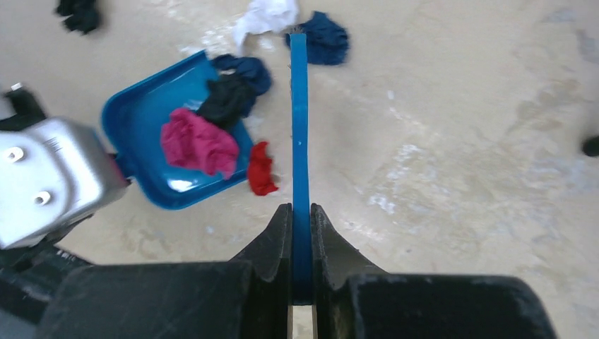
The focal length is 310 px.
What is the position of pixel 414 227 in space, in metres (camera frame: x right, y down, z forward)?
(0.116, 0.057, 0.324)

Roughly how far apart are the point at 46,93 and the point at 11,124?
246 millimetres

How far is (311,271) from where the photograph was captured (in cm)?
10.4

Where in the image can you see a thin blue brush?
(299, 127)

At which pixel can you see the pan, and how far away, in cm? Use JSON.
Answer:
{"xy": [138, 120], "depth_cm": 29.4}

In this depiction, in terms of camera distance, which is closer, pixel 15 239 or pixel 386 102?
pixel 15 239

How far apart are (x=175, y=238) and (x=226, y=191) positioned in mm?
84

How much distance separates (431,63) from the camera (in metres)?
0.284

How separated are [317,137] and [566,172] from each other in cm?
25.1

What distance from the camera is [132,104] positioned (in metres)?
0.289

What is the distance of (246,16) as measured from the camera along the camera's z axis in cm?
27.9

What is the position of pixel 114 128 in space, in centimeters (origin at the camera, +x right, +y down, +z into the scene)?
(-17.3, -4.1, 27.5)

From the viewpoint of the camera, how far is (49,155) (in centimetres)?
12.3

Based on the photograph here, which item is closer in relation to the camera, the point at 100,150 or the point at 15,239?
the point at 15,239

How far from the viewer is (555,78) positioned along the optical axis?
0.281 meters

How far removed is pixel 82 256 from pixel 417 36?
1.419ft

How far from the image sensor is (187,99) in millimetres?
296

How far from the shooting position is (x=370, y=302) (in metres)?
0.038

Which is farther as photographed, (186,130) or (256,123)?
(256,123)
